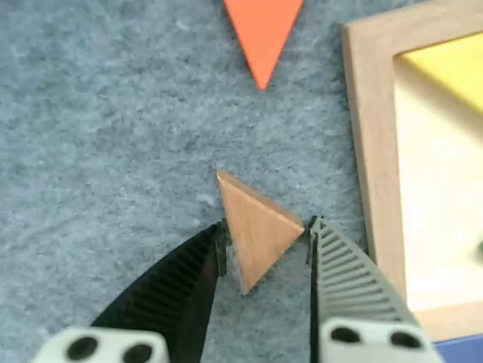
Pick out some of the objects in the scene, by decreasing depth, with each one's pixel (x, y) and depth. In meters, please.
- blue plastic object: [469, 349], 0.136 m
- wooden tray: [419, 147], 0.104 m
- yellow triangle block: [456, 65], 0.087 m

